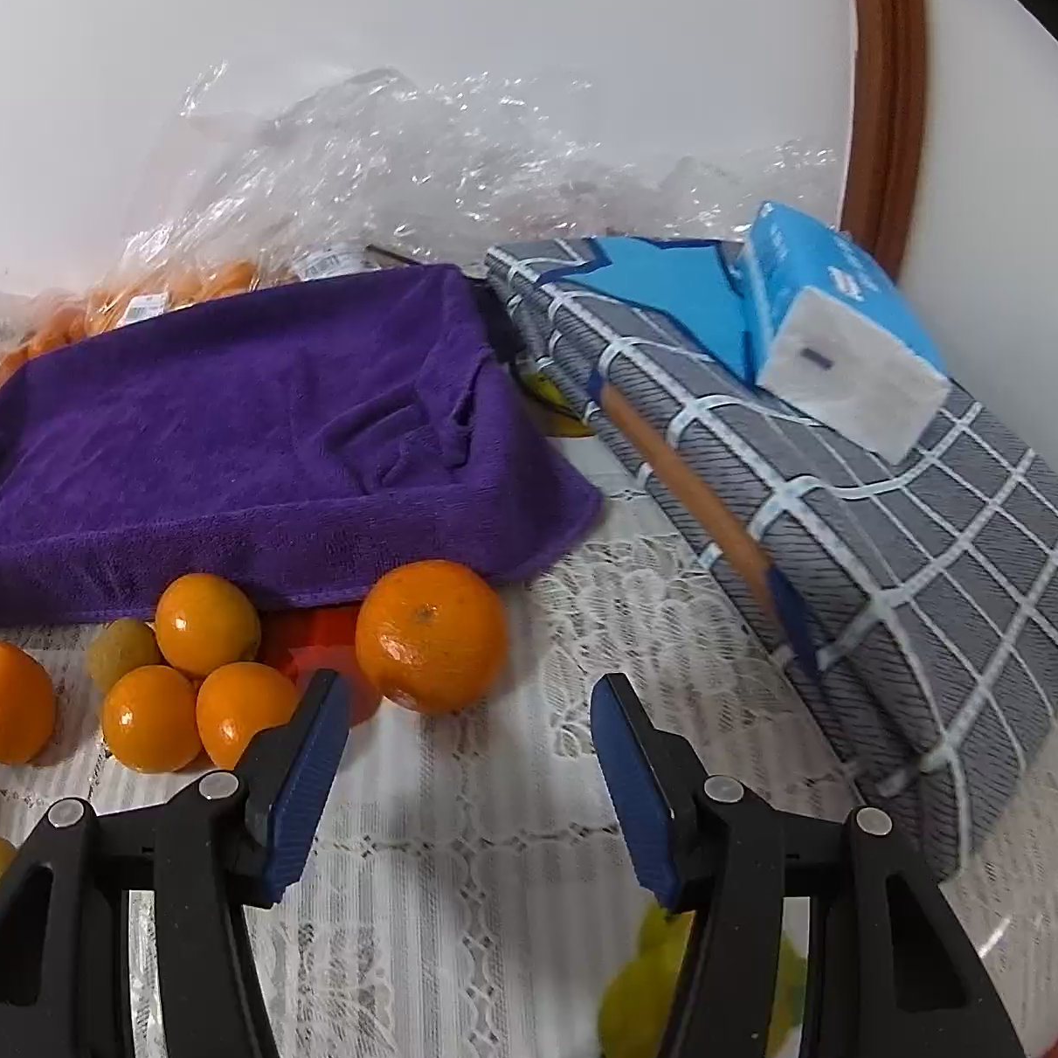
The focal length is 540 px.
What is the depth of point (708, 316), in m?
0.237
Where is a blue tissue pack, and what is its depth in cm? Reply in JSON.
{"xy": [834, 328], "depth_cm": 16.5}
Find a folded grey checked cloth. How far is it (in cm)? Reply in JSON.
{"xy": [895, 547], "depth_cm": 14.7}
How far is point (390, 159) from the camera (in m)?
0.328
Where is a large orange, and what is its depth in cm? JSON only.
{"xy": [432, 634], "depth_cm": 13.4}
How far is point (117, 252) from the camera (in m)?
0.368
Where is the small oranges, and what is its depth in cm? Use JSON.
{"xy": [152, 720], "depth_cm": 12.4}
